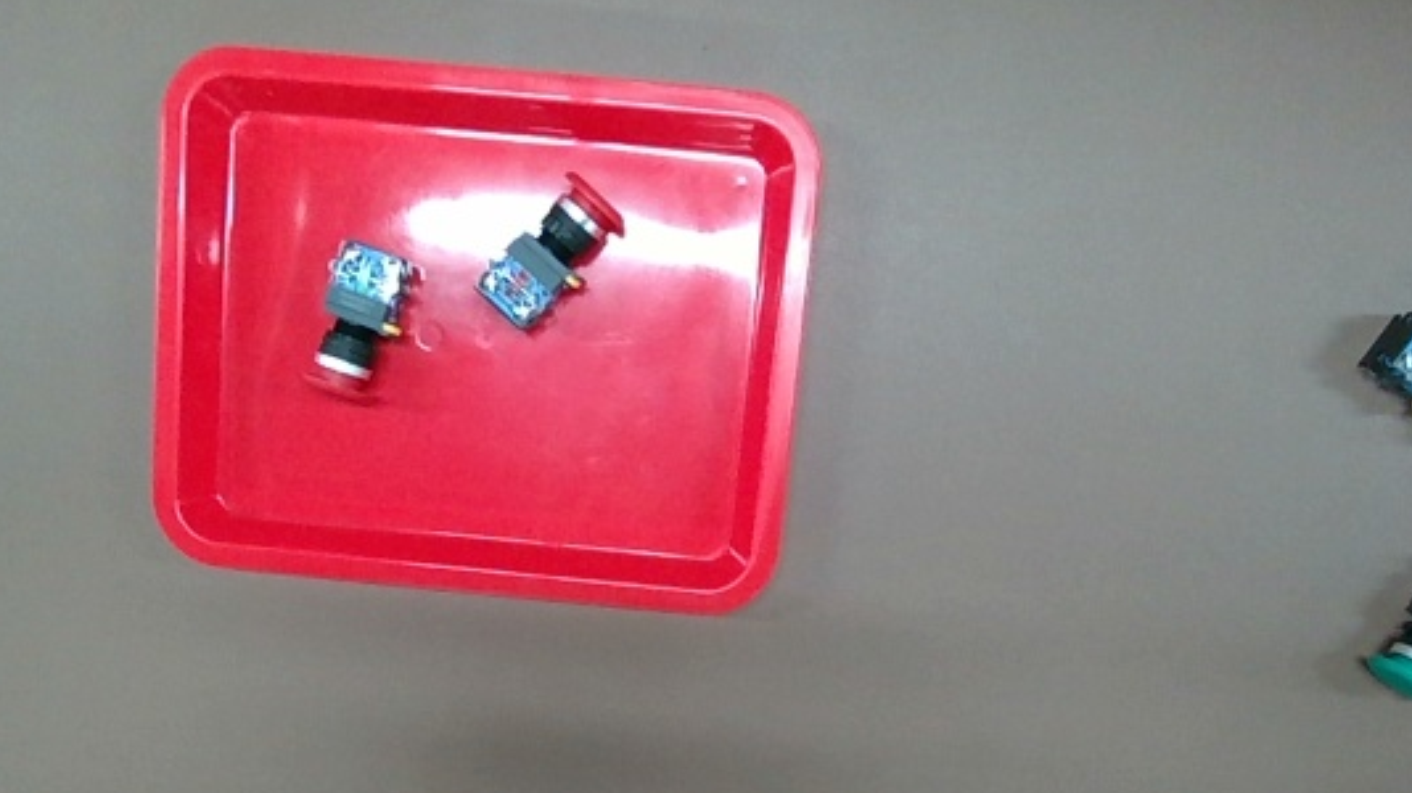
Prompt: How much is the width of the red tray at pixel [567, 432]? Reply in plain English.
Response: Somewhere near 332 mm.

